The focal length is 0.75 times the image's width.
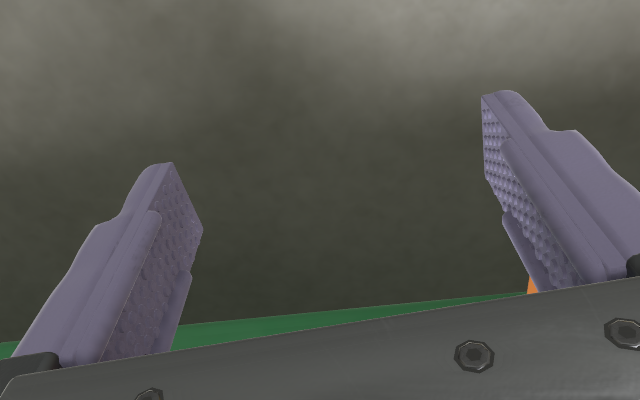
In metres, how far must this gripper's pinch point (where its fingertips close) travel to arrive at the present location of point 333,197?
0.958

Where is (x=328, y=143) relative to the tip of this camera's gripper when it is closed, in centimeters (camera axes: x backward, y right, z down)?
(-87.9, 1.5, -11.1)

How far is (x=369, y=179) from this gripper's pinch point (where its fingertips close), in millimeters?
937

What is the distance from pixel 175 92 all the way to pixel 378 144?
0.433m

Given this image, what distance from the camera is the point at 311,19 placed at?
2.918ft

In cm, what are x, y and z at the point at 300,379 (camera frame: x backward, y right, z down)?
(-6.2, -0.3, 2.3)

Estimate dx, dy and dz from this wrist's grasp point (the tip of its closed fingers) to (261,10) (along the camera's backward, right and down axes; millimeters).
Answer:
(-727, -110, -336)

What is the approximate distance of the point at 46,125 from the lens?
1.008 metres

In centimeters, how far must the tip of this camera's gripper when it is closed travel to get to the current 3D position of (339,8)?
80.2

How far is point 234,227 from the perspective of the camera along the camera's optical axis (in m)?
1.158

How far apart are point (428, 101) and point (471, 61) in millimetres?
110

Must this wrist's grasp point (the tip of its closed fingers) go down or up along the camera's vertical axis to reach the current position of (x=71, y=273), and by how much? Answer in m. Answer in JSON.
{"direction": "down", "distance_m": 0.027}

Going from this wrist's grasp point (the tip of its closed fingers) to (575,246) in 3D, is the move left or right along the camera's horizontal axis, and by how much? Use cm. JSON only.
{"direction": "right", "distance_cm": 4.2}

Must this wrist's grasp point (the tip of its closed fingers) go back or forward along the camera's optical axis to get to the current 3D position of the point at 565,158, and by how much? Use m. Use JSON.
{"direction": "back", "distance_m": 0.050}

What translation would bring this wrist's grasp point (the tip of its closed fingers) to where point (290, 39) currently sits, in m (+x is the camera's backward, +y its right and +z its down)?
(-0.757, -0.059, -0.293)

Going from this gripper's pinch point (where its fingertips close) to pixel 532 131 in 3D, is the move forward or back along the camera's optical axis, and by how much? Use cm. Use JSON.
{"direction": "back", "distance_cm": 3.8}

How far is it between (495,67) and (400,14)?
21.9 cm

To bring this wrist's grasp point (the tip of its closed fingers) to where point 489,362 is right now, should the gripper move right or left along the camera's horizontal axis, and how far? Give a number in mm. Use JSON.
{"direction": "right", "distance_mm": 17}

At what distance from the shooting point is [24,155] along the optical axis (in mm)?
1047

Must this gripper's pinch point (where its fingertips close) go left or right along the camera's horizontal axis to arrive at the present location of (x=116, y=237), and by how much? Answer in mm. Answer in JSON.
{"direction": "left", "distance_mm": 54}
